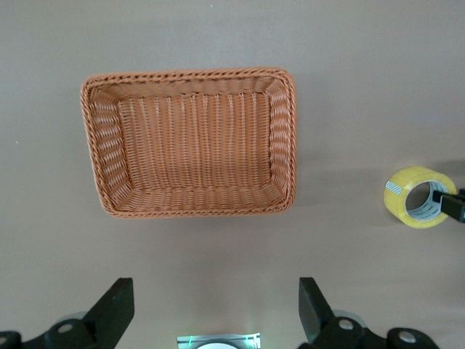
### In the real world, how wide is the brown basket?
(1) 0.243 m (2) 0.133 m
1

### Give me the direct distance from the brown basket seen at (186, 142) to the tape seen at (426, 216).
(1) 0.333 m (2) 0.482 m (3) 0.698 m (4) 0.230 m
2

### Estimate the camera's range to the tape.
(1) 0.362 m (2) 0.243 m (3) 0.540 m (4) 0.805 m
3

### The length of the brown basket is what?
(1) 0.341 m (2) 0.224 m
1

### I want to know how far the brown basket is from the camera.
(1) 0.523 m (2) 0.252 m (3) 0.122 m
1

